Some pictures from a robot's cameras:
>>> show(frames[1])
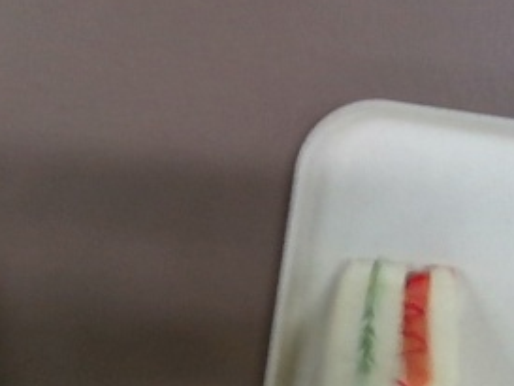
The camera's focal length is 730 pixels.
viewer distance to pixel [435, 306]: 0.317 meters
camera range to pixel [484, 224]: 0.316 meters
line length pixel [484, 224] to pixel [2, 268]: 0.233 meters
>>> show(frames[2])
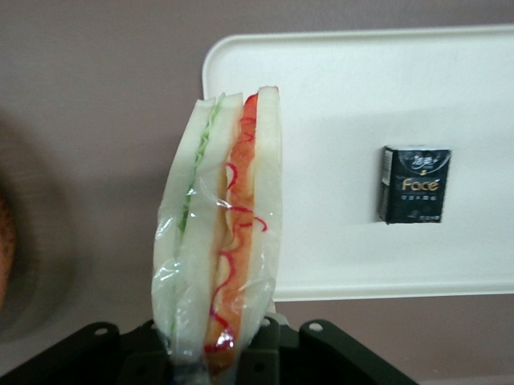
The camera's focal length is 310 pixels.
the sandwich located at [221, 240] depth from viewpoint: 0.109 meters
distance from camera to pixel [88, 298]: 0.354 meters
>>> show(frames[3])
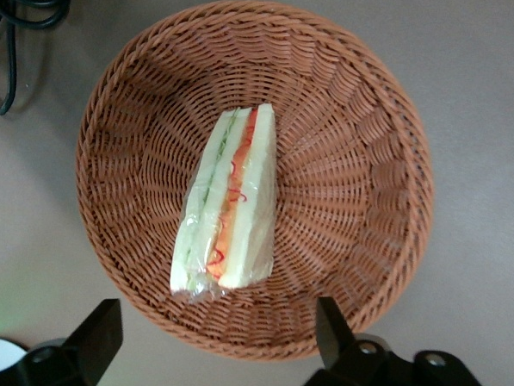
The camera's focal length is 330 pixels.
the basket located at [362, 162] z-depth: 0.275 meters
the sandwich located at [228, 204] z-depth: 0.224 meters
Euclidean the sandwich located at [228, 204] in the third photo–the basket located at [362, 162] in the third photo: 0.123 meters
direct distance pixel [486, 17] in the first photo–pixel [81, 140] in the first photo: 0.189 meters
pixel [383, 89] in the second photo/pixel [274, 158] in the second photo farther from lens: pixel [383, 89] in the second photo
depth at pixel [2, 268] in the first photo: 0.366 meters
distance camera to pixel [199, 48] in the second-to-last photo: 0.283 meters
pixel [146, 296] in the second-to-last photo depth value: 0.353 meters
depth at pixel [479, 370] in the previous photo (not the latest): 0.379 meters
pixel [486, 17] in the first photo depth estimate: 0.305 meters
